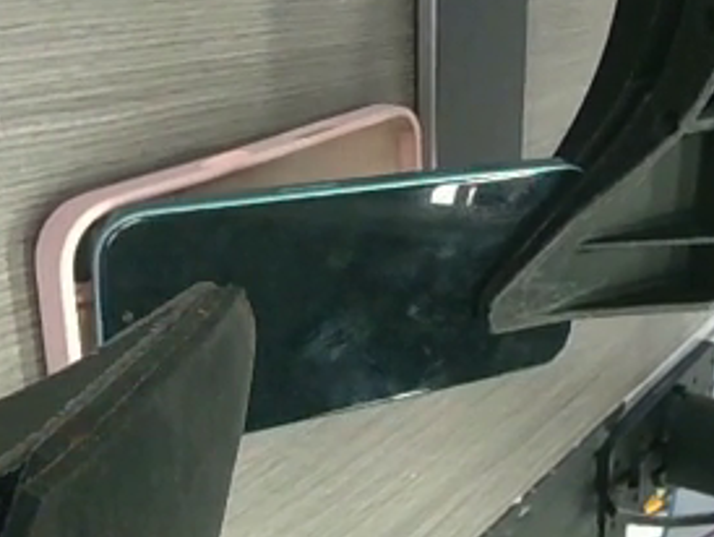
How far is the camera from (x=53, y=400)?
0.10 meters

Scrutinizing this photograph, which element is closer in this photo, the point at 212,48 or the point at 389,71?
the point at 212,48

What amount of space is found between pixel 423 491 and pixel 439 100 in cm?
16.5

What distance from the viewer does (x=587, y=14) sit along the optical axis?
0.48 meters

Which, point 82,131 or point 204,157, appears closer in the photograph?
point 82,131

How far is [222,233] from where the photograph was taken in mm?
264

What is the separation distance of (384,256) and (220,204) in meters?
0.05

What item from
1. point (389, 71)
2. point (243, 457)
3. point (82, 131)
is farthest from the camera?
point (389, 71)

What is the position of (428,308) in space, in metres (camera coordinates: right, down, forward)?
(0.021, 0.011, 0.301)

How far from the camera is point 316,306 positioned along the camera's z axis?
284mm

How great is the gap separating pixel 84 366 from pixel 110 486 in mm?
16

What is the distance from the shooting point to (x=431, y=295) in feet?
0.98

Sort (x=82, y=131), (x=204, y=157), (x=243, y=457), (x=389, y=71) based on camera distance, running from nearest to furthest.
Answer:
(x=82, y=131)
(x=204, y=157)
(x=243, y=457)
(x=389, y=71)

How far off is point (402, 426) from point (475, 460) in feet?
0.24

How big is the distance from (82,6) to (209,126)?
0.05 m

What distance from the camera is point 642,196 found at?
0.994 feet

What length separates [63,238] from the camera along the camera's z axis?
25.4 cm

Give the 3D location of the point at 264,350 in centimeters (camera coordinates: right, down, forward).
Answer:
(-2.4, 2.1, 28.2)

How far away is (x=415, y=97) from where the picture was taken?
37.7 centimetres

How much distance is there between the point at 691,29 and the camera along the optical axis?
28.8 cm

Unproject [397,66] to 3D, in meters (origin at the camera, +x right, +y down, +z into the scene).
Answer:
(0.015, -0.072, 0.364)

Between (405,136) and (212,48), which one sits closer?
(212,48)

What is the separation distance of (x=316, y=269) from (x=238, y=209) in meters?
0.03
